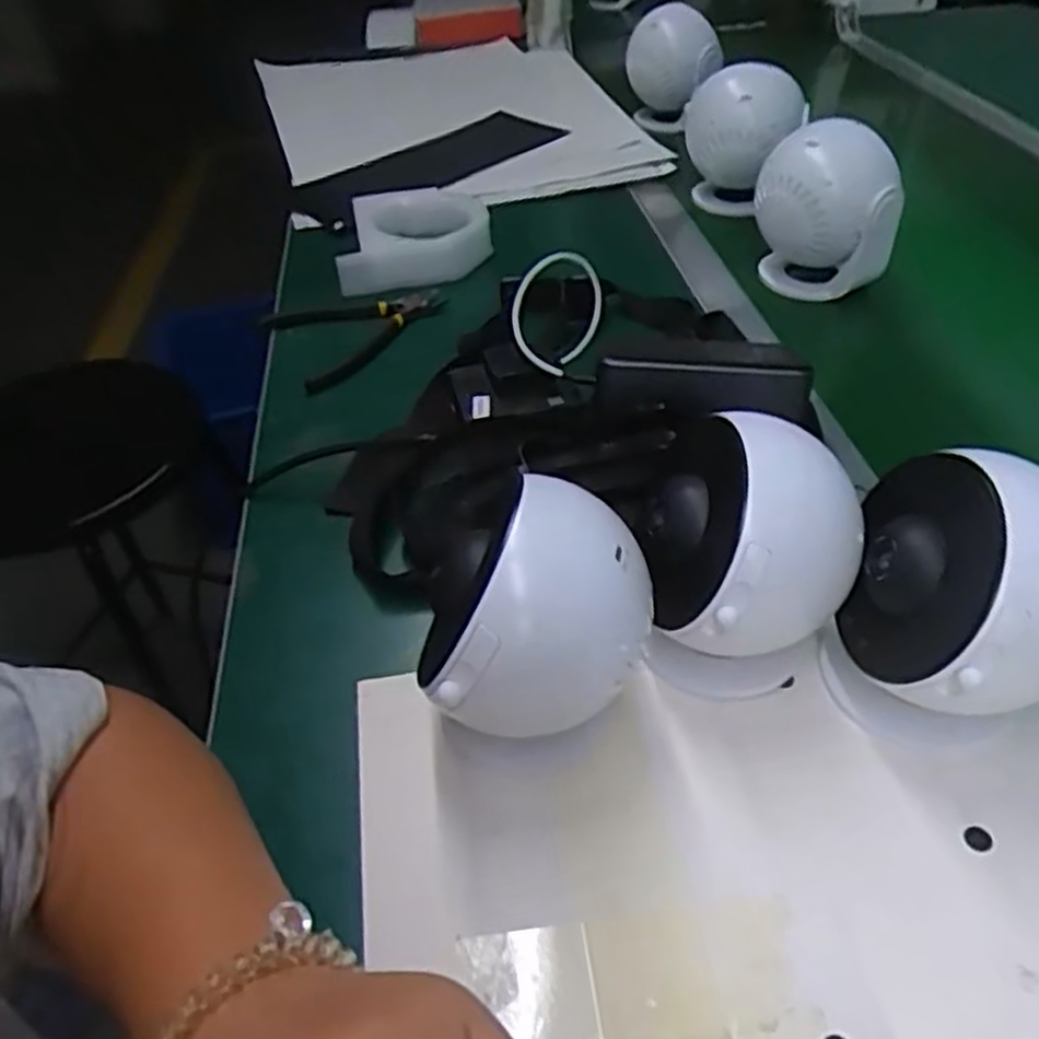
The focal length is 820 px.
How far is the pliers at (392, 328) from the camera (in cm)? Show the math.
Edge pixels: (264, 327), (442, 300)
Actual size across the view ≈ 14.5 cm
Apparent size = √((442 - 264)² + (327 - 300)²) = 180 px
Depth = focal length · actual size / apparent size = 820 · 14.5 / 180 = 66.1 cm
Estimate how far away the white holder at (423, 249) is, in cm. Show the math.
Edge pixels: (335, 262), (492, 239)
Actual size across the view ≈ 14.1 cm
Apparent size = √((492 - 335)² + (262 - 239)²) = 159 px
Depth = focal length · actual size / apparent size = 820 · 14.1 / 159 = 72.7 cm
